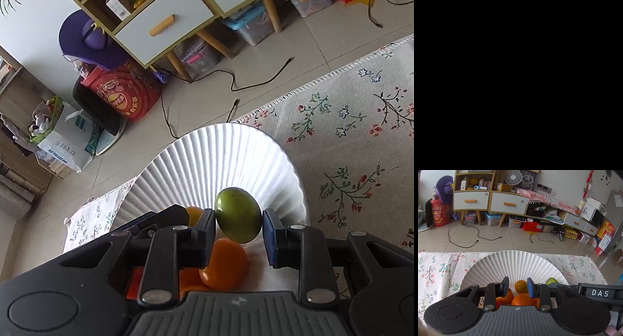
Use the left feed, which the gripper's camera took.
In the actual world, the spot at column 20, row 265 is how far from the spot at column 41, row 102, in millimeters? 1197mm
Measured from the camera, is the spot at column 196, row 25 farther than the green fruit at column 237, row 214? yes
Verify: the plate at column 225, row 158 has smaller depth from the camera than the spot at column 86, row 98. yes
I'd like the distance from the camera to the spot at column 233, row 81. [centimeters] 95.3cm
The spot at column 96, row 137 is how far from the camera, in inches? 60.4in
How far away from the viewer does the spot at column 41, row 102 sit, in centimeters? 138.3cm
